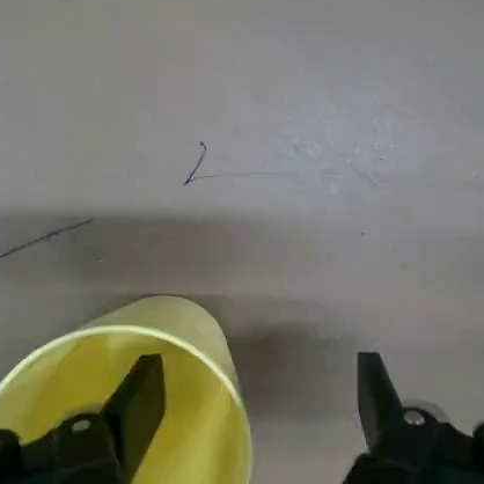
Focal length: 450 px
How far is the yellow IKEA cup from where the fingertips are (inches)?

1.8

